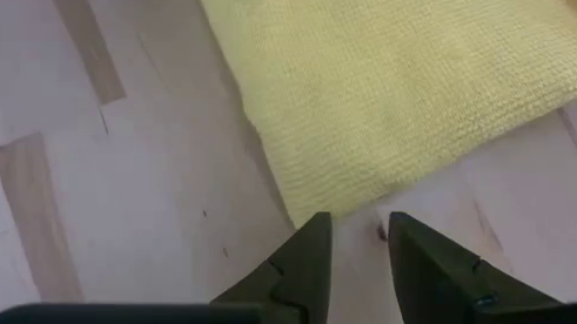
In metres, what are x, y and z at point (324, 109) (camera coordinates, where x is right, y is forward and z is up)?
(0.011, 0.115, 0.016)

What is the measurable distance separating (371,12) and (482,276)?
89 millimetres

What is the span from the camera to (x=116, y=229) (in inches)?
4.71

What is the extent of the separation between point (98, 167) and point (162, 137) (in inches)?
0.84

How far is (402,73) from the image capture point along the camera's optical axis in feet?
0.376

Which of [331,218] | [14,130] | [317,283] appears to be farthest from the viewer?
[14,130]

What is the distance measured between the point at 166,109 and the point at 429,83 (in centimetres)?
8.3

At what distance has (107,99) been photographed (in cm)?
12.8

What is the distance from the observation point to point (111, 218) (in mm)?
120

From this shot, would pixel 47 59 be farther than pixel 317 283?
Yes

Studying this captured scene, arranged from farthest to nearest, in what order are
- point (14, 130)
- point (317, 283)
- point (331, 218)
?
point (14, 130), point (331, 218), point (317, 283)

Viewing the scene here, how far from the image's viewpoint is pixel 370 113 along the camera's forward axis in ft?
0.370

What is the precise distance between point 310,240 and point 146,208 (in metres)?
0.061

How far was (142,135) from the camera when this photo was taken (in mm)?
125

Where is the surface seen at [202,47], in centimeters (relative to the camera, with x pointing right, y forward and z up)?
(-2.8, 13.1, 3.8)

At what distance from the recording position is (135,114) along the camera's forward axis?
0.127 meters

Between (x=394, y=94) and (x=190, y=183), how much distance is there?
6.8 centimetres

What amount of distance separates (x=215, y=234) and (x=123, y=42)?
0.071 meters

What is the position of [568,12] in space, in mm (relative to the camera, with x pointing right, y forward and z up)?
(93, 117, 50)

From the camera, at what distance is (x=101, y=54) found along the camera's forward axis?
5.17 inches

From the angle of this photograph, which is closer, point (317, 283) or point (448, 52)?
point (317, 283)

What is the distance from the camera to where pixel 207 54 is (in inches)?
5.13
